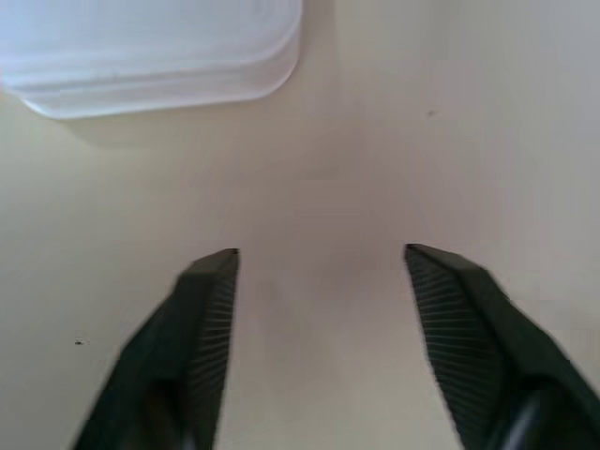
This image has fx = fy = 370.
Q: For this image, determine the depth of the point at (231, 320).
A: Around 8.5 cm.
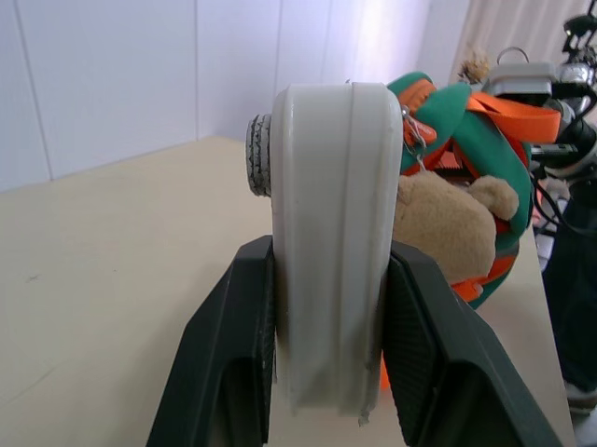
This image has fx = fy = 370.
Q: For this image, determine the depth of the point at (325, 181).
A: Around 7.2 cm.
